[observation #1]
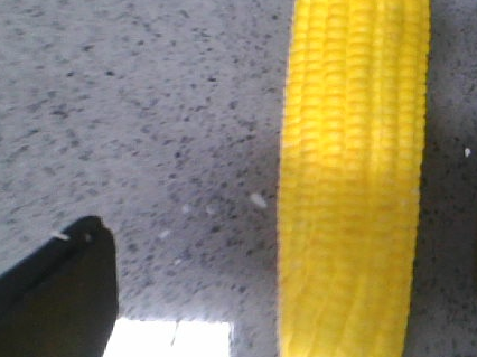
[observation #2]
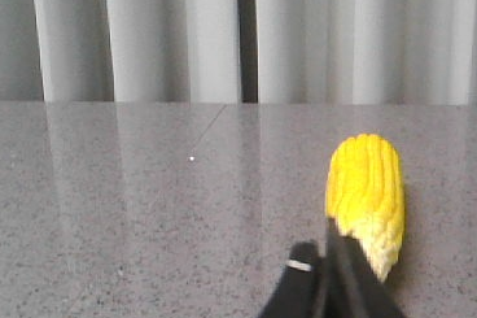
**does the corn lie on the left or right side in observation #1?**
Right.

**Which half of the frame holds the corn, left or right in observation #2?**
Right.

